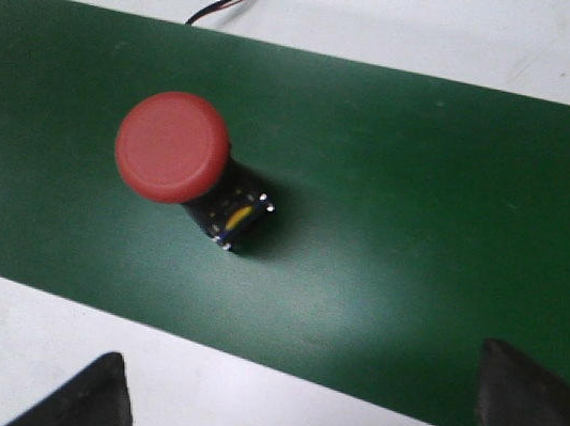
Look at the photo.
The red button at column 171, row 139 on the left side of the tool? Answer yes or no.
yes
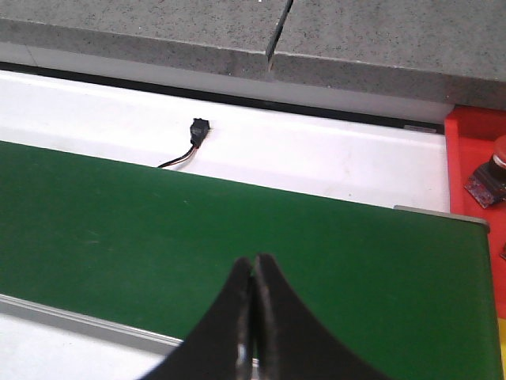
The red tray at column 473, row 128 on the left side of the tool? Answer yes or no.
no
